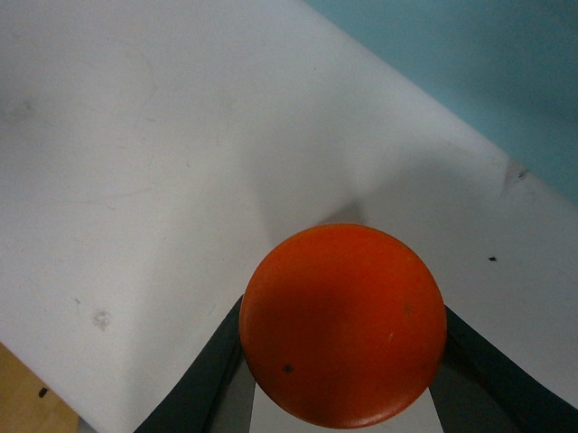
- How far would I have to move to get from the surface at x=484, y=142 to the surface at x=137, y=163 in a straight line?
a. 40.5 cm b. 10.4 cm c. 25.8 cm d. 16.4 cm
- d
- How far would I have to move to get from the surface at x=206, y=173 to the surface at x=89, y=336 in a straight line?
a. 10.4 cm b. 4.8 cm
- a
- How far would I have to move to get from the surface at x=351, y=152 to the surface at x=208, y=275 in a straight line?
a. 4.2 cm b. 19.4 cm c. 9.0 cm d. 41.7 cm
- c
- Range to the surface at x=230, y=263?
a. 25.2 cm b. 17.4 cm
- b
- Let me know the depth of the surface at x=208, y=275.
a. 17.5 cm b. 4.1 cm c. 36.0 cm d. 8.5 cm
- a
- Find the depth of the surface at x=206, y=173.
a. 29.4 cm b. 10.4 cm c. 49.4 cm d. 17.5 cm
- d
